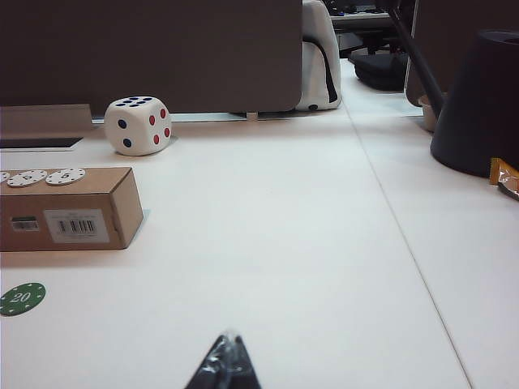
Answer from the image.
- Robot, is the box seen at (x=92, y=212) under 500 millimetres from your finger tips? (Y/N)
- Y.
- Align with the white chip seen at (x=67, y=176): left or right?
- Left.
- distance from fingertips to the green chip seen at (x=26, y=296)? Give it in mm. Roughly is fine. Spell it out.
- Three hundred nineteen millimetres.
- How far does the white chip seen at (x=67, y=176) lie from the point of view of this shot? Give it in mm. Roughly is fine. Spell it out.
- Three hundred ninety-four millimetres.
